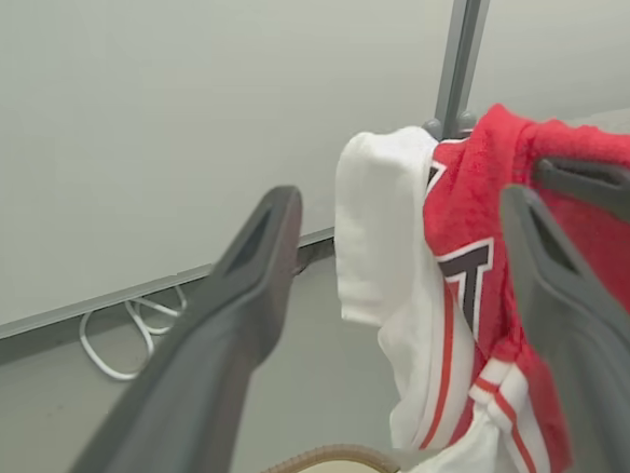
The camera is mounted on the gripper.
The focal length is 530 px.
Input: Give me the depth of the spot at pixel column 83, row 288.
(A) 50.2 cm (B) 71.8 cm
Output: (B)
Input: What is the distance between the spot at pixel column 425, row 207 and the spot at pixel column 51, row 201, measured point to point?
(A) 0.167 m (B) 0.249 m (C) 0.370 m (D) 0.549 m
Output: (D)
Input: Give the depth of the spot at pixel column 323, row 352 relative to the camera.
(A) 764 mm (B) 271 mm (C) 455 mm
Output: (A)
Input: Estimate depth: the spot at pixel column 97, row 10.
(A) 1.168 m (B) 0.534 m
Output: (B)
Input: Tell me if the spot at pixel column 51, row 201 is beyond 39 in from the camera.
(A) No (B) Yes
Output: (A)
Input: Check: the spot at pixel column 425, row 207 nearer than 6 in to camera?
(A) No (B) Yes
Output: (A)
